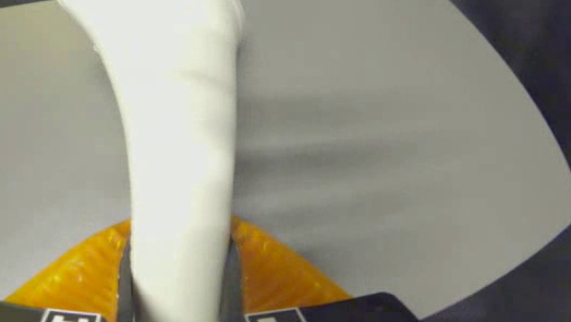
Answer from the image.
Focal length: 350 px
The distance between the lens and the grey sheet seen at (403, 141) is 191mm.
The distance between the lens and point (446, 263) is 155mm.
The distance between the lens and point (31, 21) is 222mm.
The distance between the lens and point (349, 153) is 183mm.
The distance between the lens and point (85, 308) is 78mm.
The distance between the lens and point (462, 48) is 249mm.
